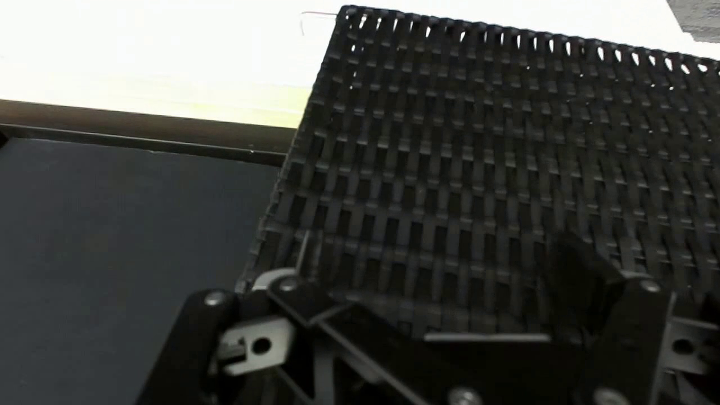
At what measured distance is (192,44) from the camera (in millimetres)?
466

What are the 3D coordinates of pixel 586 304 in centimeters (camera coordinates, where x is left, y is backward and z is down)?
(-7.3, -13.5, 3.3)

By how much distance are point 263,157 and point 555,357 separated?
357 millimetres

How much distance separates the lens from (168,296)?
0.330m

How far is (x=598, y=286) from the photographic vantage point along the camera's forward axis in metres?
0.128

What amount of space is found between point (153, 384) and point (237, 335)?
0.092 ft

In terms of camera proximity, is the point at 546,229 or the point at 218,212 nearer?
the point at 546,229

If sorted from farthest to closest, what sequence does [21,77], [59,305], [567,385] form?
[21,77] → [59,305] → [567,385]

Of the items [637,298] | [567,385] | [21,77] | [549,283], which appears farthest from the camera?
[21,77]

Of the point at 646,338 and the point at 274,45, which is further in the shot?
the point at 274,45

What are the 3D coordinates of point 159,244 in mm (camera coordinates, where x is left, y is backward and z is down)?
(176, -358, 35)

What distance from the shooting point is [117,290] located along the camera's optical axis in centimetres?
33.4

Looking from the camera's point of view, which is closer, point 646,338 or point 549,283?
point 646,338

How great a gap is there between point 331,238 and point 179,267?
22.7 cm

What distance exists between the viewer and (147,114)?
1.435 ft

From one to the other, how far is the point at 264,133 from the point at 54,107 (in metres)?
0.231

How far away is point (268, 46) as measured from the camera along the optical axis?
46.6cm

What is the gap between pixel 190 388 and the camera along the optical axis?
0.260 ft

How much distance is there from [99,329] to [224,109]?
0.771ft

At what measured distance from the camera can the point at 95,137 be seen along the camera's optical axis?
422 mm

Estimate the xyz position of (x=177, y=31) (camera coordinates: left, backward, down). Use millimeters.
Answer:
(215, -482, -202)

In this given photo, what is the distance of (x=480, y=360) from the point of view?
0.295 feet

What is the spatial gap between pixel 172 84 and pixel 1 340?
0.878 ft
